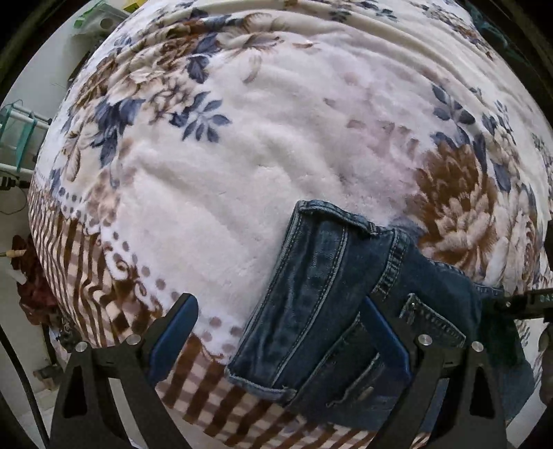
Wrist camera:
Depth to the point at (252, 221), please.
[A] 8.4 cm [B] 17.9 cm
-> B
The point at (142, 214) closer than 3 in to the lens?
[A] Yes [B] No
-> B
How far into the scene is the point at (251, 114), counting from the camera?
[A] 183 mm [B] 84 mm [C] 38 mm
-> A
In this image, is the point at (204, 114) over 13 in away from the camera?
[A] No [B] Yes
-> A
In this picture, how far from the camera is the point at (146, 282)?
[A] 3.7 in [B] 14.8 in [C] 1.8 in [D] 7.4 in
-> D
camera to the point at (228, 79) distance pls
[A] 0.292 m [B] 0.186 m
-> B
